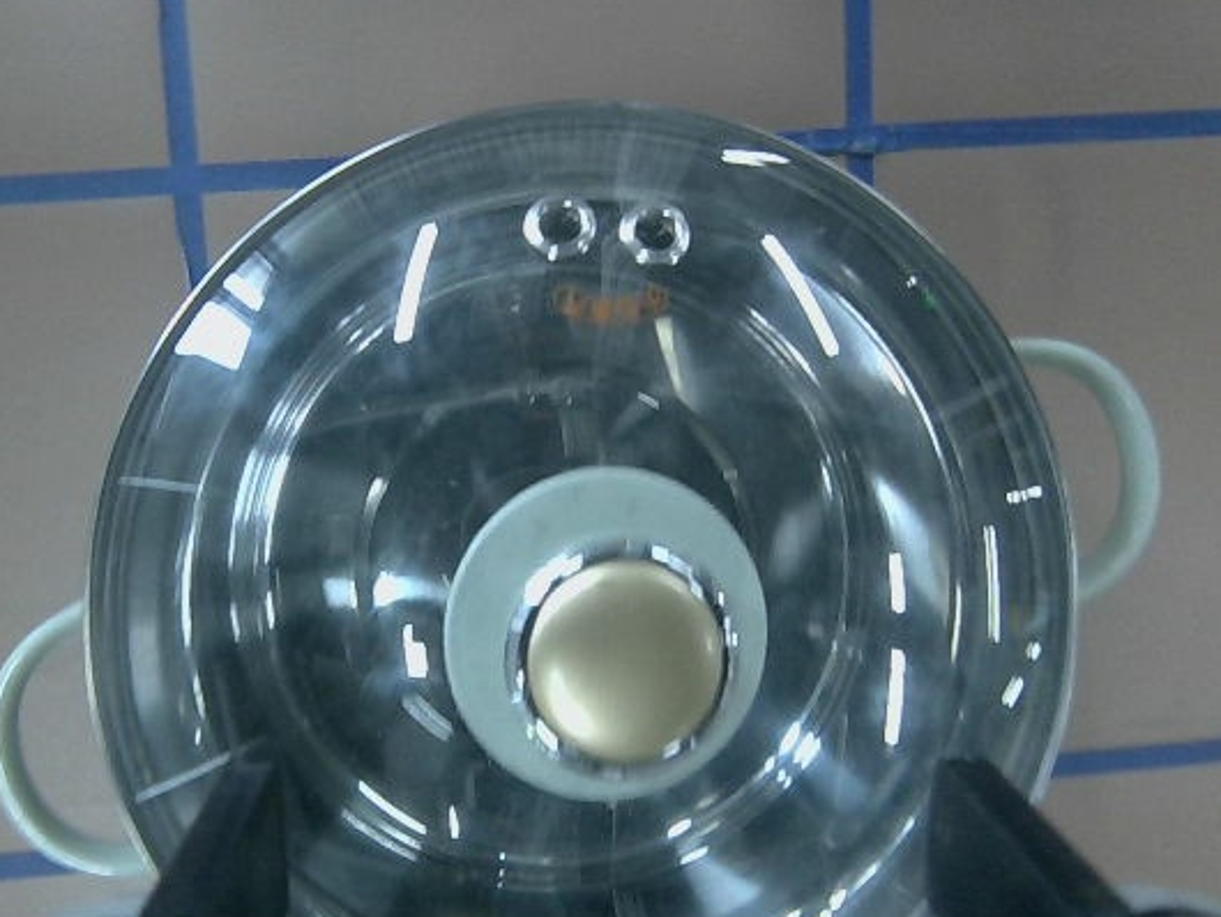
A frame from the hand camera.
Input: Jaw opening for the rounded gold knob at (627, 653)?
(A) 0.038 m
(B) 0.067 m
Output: A
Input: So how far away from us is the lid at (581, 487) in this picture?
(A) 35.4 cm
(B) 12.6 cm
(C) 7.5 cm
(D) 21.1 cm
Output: D
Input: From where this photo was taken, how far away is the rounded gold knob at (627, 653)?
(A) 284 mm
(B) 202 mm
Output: B
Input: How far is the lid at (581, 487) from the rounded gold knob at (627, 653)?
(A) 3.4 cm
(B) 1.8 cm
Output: A
